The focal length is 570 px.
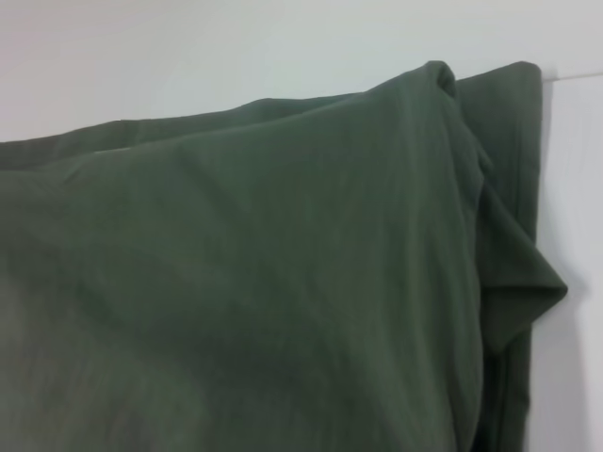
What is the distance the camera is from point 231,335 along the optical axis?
0.939ft

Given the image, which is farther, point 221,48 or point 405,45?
point 221,48

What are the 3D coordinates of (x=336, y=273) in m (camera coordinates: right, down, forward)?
(0.015, 0.023, 0.285)

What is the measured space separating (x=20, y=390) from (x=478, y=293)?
253mm

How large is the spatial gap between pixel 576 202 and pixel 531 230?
0.94 inches

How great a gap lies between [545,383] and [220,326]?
0.153 metres

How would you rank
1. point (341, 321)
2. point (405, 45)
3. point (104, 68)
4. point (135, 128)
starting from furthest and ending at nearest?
point (104, 68) → point (135, 128) → point (405, 45) → point (341, 321)

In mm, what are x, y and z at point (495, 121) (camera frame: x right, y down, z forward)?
(98, -56, 301)

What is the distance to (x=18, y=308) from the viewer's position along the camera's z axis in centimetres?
35.6

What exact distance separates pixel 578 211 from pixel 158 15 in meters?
0.412

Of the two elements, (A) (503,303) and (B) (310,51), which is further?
(B) (310,51)

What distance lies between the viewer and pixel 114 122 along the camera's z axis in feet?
1.447

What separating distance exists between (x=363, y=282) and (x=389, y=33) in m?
0.192

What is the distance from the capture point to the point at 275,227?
31.5 centimetres

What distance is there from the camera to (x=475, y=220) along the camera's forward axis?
0.274 m

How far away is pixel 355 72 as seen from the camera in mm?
374

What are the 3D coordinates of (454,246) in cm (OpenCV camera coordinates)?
(6.8, 0.8, 26.4)

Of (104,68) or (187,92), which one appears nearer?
(187,92)

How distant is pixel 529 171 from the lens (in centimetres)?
27.7

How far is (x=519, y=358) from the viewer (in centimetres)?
23.3

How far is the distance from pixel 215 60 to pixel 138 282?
0.652 feet

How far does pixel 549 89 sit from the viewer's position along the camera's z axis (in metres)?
0.305

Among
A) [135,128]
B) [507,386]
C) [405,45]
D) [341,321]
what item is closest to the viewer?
[507,386]
